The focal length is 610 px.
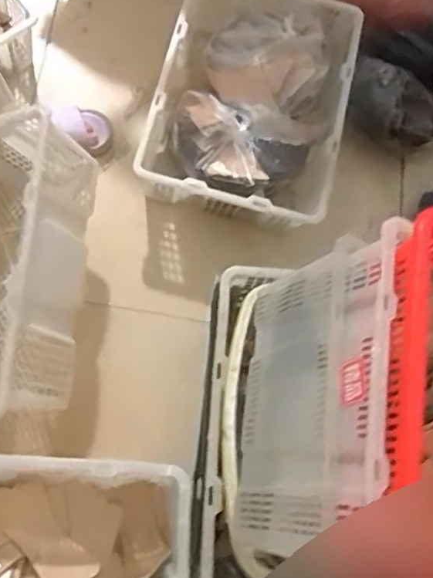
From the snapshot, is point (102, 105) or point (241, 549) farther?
point (102, 105)

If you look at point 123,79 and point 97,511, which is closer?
point 97,511

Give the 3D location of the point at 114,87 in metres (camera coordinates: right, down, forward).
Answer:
(-0.219, -0.435, 1.272)

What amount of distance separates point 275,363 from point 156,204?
0.524 metres

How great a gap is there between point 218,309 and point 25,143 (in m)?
0.415

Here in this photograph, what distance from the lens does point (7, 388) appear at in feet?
2.734

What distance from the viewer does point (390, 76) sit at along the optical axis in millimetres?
1262

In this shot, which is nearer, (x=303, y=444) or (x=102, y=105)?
(x=303, y=444)

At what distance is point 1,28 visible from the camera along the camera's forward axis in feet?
3.938

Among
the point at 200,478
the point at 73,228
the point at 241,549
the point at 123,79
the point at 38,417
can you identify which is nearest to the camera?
the point at 241,549

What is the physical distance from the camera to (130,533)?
93.5 centimetres

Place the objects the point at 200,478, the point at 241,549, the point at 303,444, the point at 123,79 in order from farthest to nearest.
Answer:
the point at 123,79 → the point at 200,478 → the point at 241,549 → the point at 303,444

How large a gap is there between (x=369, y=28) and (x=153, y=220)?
0.607m

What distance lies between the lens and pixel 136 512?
3.101ft

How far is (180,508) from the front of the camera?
0.820 meters

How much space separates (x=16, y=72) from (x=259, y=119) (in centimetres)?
53.9

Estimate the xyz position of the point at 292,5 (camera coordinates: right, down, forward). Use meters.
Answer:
(0.154, -0.582, 1.229)

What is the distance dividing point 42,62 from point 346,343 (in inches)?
36.05

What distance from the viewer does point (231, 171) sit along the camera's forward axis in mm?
1121

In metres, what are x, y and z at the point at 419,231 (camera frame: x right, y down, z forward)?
(0.214, -0.064, 0.684)

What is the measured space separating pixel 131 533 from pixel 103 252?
0.512m

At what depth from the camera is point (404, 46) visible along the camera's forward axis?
1275 mm

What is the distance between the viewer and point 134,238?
1225 mm
